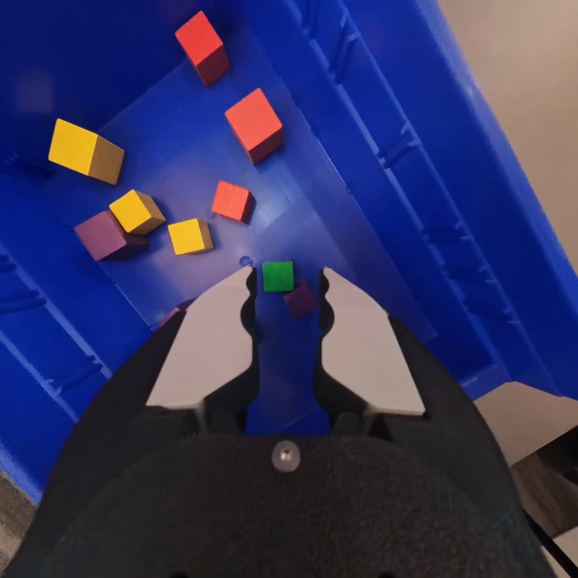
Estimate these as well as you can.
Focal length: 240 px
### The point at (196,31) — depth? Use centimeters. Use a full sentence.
Relative to the camera, the point at (196,31) sits at a depth of 14.0 cm.

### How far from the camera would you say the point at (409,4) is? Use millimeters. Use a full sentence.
The point at (409,4) sits 73 mm from the camera.

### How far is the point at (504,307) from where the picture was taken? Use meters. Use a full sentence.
Looking through the camera, the point at (504,307) is about 0.113 m away.

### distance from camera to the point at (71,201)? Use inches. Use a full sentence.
Along the camera's viewing axis, the point at (71,201) is 6.9 in out.

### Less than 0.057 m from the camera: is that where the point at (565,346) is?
no

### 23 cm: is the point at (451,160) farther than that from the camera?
no

